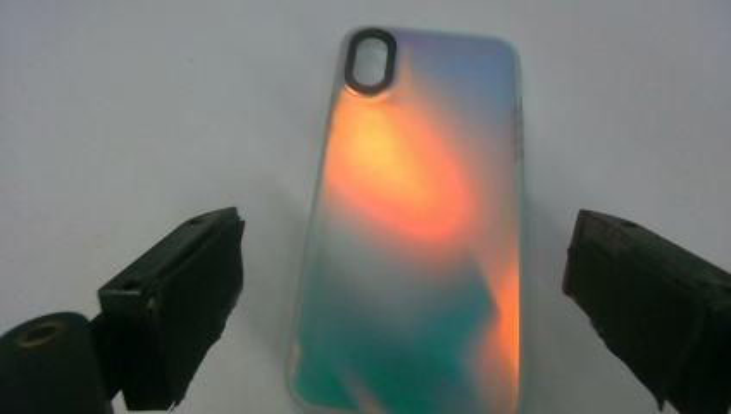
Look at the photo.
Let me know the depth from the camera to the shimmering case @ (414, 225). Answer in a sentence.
The distance between the lens and the shimmering case @ (414, 225) is 5.1 inches.
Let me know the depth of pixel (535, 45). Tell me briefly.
The distance between the lens and pixel (535, 45) is 6.5 inches.
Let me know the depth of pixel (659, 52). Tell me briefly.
The distance between the lens and pixel (659, 52) is 6.4 inches.
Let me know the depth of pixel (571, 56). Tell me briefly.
The distance between the lens and pixel (571, 56) is 6.4 inches.
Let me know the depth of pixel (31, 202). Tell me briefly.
The distance between the lens and pixel (31, 202) is 5.5 inches.
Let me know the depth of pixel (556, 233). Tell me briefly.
The distance between the lens and pixel (556, 233) is 5.4 inches.
